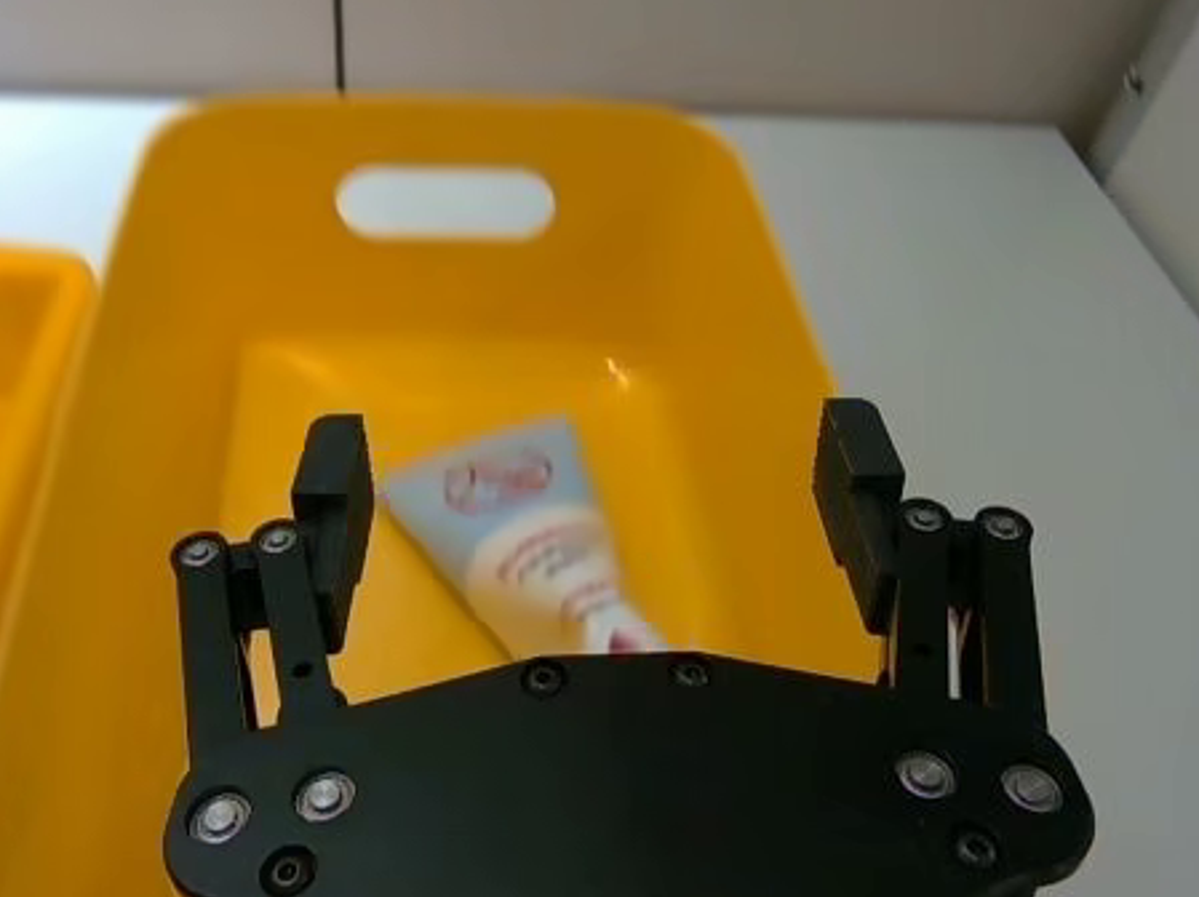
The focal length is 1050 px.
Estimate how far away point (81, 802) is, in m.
0.246
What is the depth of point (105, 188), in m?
0.486
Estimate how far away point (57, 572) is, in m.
0.244
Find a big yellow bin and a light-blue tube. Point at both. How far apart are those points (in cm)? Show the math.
Big yellow bin: at (444, 145), depth ~ 37.2 cm
Light-blue tube: at (514, 527), depth ~ 34.3 cm
Gap in the image plane ~ 13.2 cm
Depth gap = 37.2 - 34.3 = 2.9 cm
Distance = sqrt(gap in the image plane**2 + depth gap**2) = sqrt(13.2**2 + 2.9**2) = 13.5 cm
